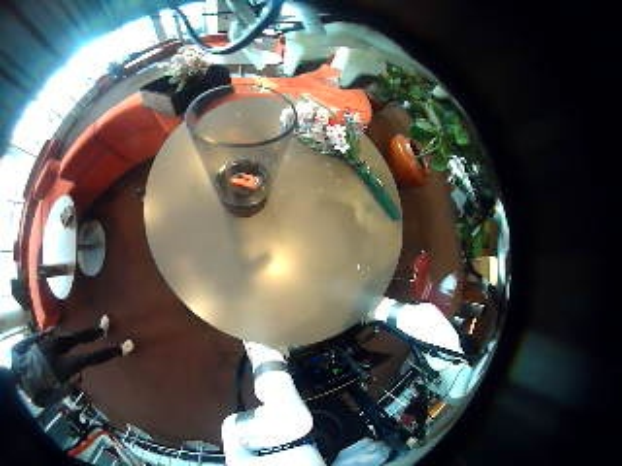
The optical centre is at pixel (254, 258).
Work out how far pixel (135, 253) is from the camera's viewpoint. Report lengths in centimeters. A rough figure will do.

104 centimeters

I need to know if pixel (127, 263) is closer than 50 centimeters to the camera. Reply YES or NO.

NO

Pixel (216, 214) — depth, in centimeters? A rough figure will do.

35 centimeters

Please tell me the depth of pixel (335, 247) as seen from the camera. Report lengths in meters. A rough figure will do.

0.38 meters

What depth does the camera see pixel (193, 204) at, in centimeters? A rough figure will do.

35 centimeters

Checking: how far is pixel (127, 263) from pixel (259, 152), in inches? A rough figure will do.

57 inches

